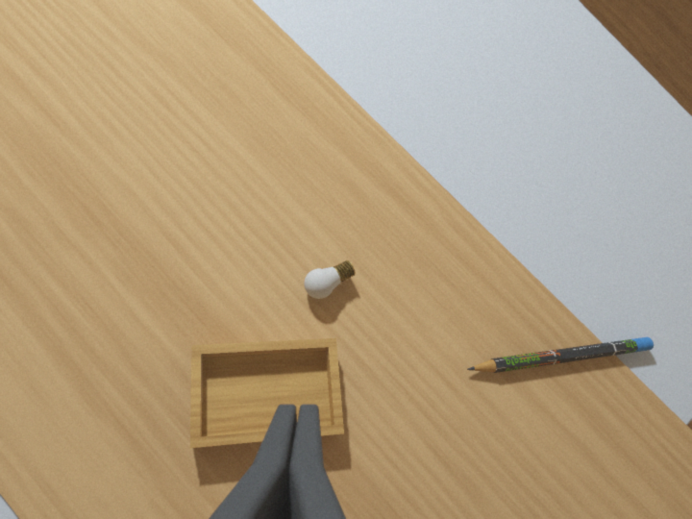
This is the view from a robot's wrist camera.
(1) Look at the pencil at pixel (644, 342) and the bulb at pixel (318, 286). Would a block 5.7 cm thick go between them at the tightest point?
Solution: yes
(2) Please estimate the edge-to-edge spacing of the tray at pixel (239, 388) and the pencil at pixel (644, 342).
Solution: 8.9 cm
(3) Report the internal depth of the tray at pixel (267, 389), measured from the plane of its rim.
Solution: 1.1 cm
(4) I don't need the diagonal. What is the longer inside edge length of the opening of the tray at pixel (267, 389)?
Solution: 7.5 cm
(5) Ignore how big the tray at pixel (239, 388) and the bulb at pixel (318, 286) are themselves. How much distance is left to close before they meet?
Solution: 2.8 cm
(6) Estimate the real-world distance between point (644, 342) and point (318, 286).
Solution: 24.0 cm
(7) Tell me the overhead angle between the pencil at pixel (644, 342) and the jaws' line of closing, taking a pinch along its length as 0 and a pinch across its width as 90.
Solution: 9 deg
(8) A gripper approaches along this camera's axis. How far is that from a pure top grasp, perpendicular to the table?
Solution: 24 deg
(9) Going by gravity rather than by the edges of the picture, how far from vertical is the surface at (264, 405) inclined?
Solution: 90 deg
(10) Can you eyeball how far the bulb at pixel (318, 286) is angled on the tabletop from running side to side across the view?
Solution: 31 deg
